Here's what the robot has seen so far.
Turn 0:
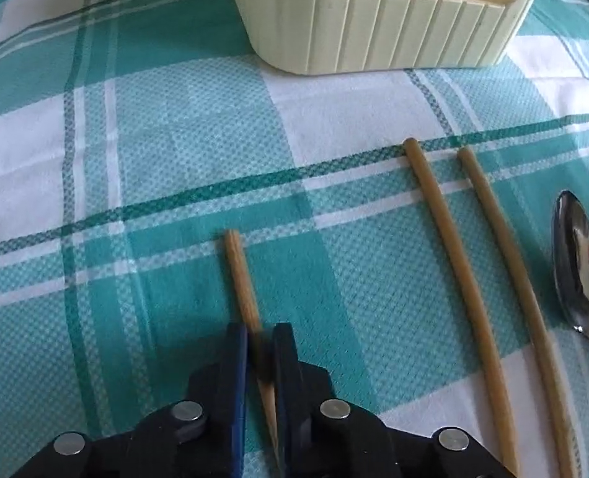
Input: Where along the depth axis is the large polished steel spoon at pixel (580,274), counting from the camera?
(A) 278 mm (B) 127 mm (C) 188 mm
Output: (B)
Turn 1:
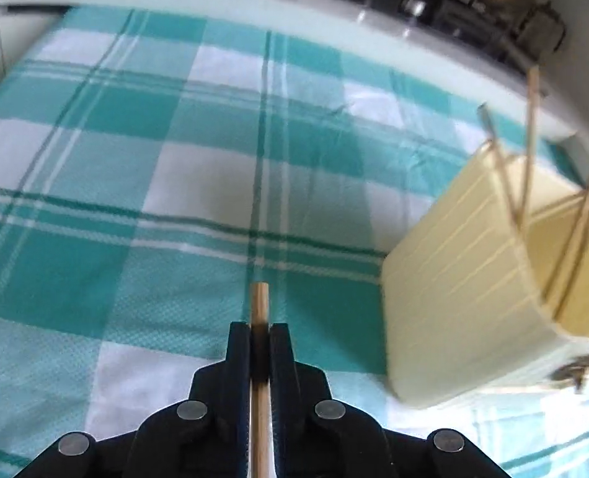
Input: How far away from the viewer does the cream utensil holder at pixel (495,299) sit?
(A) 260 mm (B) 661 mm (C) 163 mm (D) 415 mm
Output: (C)
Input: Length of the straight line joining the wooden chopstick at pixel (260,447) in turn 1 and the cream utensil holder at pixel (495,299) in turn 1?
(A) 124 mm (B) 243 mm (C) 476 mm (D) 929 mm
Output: (A)
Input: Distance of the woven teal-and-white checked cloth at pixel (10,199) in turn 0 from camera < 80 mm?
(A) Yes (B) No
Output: (B)
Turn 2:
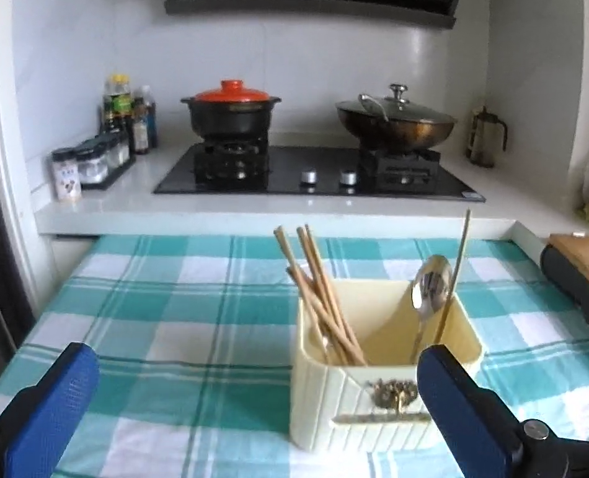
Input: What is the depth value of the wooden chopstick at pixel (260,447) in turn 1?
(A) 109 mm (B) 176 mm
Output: (A)
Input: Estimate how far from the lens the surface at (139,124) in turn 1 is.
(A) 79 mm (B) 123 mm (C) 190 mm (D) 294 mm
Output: (D)
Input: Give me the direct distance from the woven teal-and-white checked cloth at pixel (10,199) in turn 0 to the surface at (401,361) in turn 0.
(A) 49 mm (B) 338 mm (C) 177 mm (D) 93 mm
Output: (C)
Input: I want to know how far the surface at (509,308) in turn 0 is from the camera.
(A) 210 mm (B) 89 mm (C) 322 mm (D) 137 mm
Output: (D)
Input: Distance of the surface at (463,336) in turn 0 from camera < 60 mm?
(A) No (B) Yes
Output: (A)
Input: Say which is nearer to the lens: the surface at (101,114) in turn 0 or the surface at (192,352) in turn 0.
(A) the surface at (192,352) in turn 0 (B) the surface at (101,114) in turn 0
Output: (A)
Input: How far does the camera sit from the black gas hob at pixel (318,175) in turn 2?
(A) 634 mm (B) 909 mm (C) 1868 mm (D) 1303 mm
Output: (B)
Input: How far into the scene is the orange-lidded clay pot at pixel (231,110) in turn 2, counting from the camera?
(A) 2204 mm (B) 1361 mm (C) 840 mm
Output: (C)
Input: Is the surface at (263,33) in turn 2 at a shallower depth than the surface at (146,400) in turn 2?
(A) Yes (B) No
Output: (B)
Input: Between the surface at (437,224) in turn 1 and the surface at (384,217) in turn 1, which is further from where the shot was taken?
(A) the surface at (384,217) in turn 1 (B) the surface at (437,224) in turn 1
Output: (A)
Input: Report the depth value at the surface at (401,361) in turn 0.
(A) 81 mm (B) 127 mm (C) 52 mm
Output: (B)
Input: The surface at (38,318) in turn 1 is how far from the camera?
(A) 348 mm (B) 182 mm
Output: (B)
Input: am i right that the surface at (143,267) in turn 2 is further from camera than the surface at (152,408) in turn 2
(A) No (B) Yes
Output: (B)
